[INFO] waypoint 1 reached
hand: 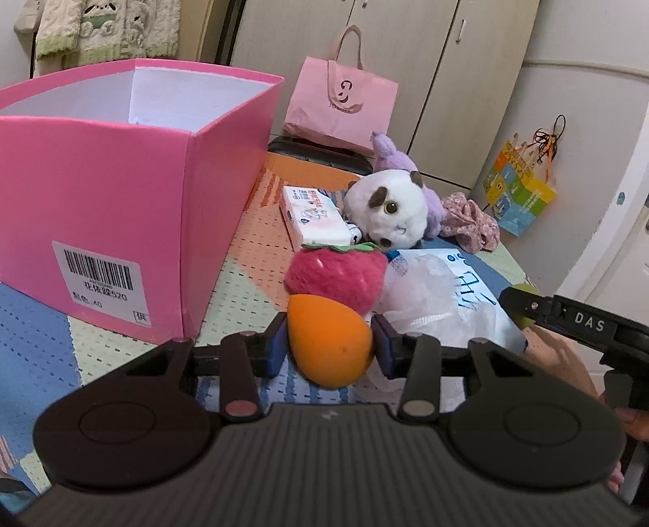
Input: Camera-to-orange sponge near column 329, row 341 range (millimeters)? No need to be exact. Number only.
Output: 121
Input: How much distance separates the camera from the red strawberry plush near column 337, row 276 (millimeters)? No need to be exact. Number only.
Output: 174
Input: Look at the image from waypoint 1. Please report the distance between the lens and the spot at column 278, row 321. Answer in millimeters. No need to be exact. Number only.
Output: 131
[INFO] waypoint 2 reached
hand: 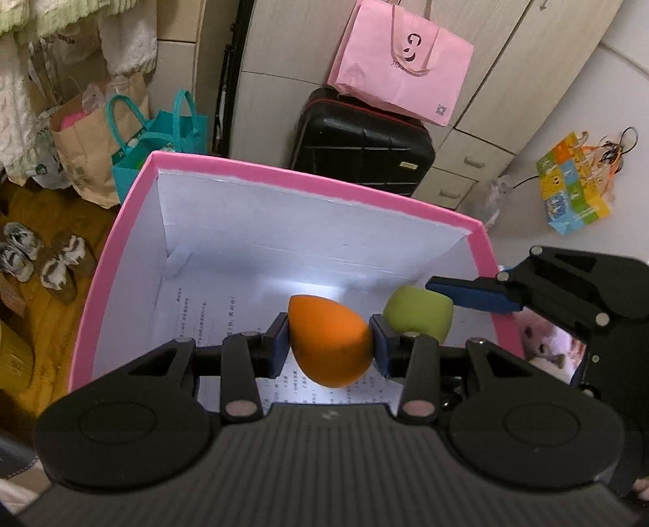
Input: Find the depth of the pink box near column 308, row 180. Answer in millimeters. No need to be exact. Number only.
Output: 156
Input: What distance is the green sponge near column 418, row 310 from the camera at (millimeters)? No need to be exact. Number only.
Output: 149
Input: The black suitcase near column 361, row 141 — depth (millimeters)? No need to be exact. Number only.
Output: 695
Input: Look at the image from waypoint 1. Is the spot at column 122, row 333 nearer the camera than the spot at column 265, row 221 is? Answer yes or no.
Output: Yes
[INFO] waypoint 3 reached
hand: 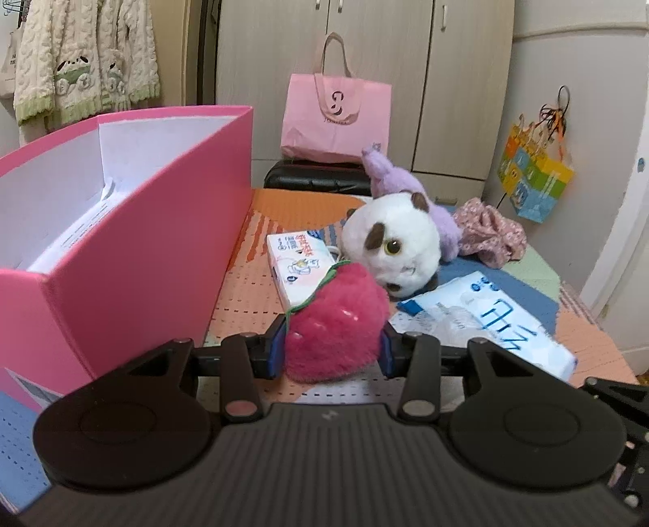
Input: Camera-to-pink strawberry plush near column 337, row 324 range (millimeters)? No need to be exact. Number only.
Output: 125
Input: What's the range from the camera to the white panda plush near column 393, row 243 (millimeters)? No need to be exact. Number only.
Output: 188
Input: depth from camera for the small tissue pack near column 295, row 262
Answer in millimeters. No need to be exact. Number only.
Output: 212
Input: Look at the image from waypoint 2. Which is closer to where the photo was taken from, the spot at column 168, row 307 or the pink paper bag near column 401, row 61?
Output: spot at column 168, row 307
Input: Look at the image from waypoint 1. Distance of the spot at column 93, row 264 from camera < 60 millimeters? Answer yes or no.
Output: No
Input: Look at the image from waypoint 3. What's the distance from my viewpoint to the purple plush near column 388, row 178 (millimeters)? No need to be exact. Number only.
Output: 254
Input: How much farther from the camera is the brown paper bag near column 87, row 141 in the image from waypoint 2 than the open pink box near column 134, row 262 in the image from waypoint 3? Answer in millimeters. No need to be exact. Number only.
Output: 481
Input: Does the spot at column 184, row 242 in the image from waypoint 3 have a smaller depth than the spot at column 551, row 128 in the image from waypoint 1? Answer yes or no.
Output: Yes
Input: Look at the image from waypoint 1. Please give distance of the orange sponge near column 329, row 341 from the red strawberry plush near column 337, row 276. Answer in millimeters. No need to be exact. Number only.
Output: 58
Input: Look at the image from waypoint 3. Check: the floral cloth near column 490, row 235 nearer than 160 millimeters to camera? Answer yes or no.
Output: No
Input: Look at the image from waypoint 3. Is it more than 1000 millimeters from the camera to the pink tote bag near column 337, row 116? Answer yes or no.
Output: No
